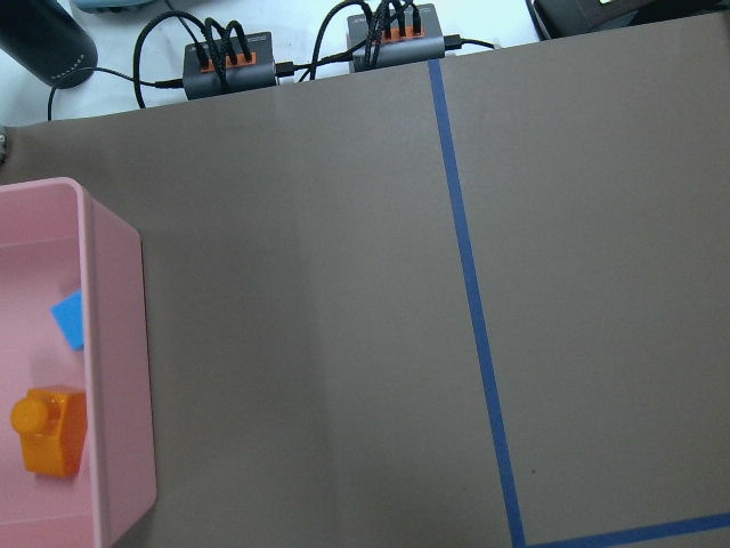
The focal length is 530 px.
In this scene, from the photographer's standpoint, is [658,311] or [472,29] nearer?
[658,311]

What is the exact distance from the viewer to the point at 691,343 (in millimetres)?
410

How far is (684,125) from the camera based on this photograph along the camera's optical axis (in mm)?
437

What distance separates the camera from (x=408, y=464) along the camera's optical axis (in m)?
0.404

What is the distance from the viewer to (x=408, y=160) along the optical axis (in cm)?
44.1

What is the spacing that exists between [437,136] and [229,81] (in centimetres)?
23.6

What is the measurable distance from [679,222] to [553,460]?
0.707 ft

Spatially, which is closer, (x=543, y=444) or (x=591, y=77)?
(x=543, y=444)

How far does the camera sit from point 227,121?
0.452 metres

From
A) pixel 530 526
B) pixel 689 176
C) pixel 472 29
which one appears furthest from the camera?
pixel 472 29

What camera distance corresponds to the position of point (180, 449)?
1.349ft

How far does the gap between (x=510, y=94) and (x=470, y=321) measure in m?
0.196

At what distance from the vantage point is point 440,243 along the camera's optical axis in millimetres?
429

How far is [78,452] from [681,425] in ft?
1.508

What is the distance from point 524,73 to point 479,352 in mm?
239

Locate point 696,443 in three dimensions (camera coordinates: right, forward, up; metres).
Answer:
(0.251, 0.399, -0.130)

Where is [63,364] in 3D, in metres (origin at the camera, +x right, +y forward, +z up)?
(-0.244, 0.423, -0.074)

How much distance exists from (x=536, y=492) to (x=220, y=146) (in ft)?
1.231

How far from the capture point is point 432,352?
416mm

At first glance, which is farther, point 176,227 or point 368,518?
point 176,227

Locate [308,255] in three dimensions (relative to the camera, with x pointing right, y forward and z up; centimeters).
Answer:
(-4.7, 43.2, 1.4)

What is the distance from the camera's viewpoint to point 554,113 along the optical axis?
0.443 m

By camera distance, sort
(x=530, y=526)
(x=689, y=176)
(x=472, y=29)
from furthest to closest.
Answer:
(x=472, y=29)
(x=689, y=176)
(x=530, y=526)
